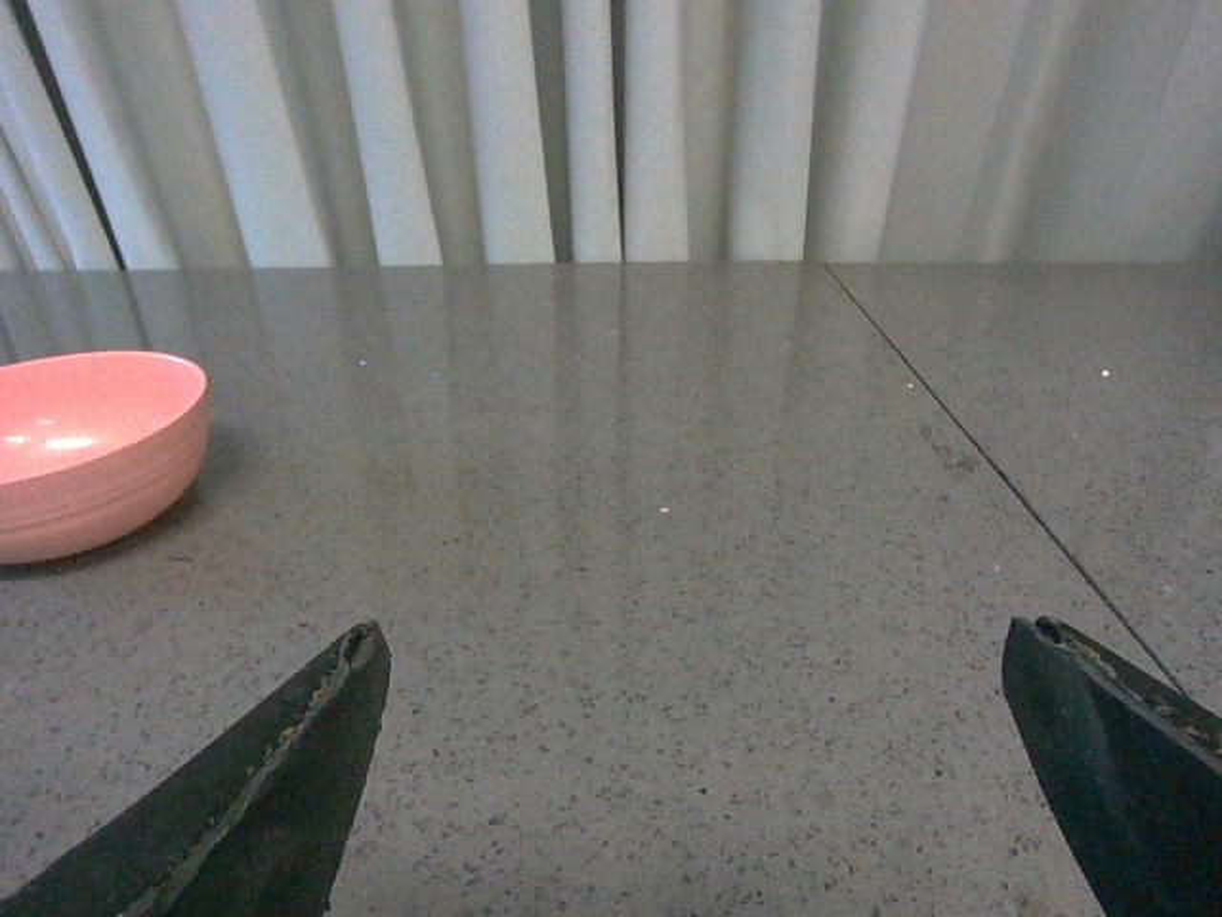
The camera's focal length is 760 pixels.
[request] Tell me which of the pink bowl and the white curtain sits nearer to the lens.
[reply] The pink bowl, I think.
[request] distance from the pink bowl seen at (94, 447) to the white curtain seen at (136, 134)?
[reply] About 42.1 centimeters apart.
